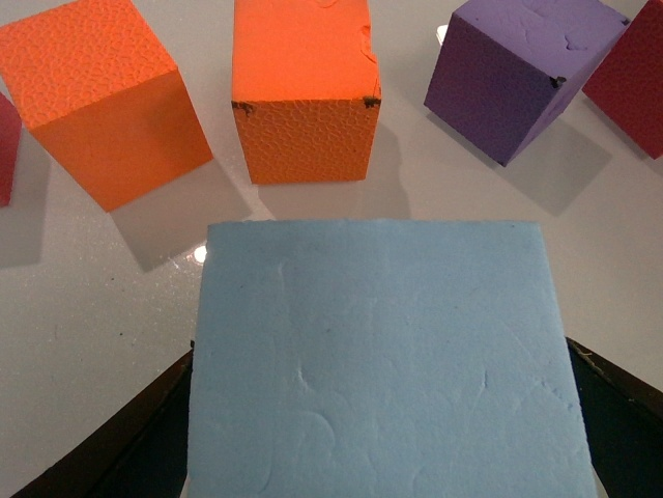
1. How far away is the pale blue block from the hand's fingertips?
36 millimetres
